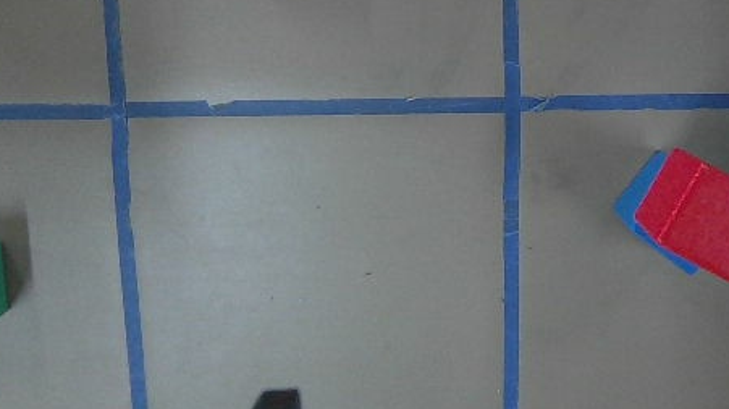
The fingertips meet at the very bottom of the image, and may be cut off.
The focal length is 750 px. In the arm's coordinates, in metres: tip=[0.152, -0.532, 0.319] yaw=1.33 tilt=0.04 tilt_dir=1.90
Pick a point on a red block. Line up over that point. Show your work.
Red block: pixel (705, 215)
Where the gripper would land: (472, 177)
Gap right in the image: about 0.119 m
Gap up in the image: about -0.010 m
Image right, in the arm's axes = (cos(yaw), sin(yaw)) = (cos(1.33), sin(1.33)) = (0.238, 0.971)
Image up, in the arm's axes = (-sin(yaw), cos(yaw)) = (-0.971, 0.238)
Move = gap right * image right + gap up * image up = 0.119 * (0.238, 0.971) + (-0.010) * (-0.971, 0.238) = (0.038, 0.113) m
Goal = tip + move = (0.152, -0.532) + (0.038, 0.113) = (0.190, -0.419) m
Distance to move = sqrt(0.038^2 + 0.113^2) = 0.119 m
Already lined up (within 0.02 m)? 0.119 >= 0.02, so no
